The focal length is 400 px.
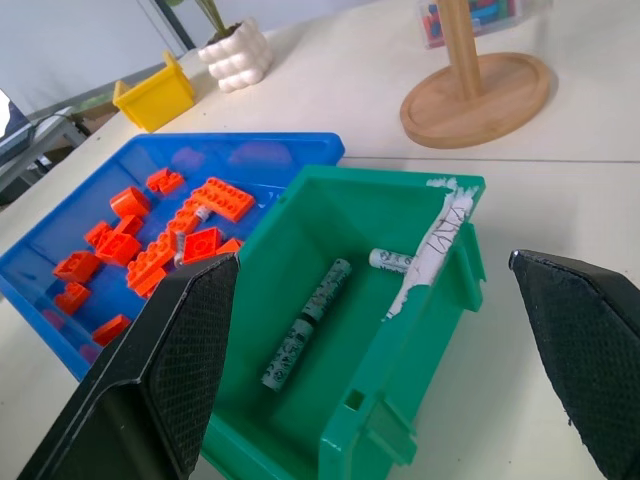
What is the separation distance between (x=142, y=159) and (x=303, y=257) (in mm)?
359

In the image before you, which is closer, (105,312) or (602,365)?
(602,365)

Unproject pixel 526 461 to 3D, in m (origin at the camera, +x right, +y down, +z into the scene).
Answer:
(0.088, 0.093, 0.164)

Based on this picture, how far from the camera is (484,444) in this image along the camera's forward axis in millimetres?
174

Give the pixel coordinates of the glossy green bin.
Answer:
[399,401]

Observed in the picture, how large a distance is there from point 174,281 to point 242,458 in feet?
0.402

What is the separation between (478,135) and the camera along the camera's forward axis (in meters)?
0.307

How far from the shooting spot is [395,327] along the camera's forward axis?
0.155 meters

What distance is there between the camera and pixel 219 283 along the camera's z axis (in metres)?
0.085

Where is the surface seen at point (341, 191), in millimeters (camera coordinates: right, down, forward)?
(14, -28, 230)

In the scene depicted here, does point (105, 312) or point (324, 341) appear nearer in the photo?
point (324, 341)

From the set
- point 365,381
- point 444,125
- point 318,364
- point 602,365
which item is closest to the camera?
point 602,365

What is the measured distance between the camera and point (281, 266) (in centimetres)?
23.9

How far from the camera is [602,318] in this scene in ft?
0.221

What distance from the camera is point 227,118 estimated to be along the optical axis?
1.889 feet

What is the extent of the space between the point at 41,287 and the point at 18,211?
41.4 centimetres

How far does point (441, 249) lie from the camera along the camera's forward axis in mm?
168

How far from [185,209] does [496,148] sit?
0.302 m
